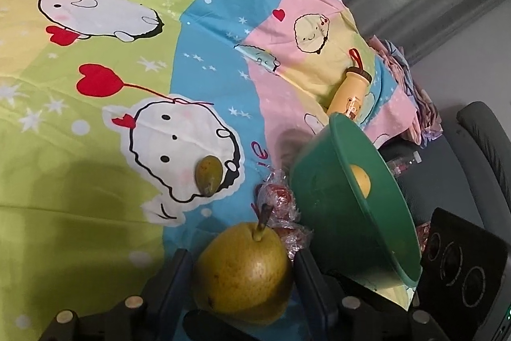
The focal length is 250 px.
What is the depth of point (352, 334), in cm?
6.1
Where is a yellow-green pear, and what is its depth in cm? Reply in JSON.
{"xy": [244, 278], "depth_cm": 9.6}
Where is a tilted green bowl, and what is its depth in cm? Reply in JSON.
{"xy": [328, 220], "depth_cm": 18.5}
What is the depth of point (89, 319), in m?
0.066
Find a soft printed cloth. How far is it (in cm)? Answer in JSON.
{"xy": [44, 172], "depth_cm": 9.9}
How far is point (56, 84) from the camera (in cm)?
12.1
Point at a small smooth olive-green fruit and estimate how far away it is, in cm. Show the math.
Position in the image: (208, 174)
Edge pixels: (208, 155), (208, 197)
Apparent size = 197 - 155 = 42 px
True size: about 3.0 cm
Depth = focal length * true size / apparent size = 250 * 3.0 / 42 = 17.9 cm
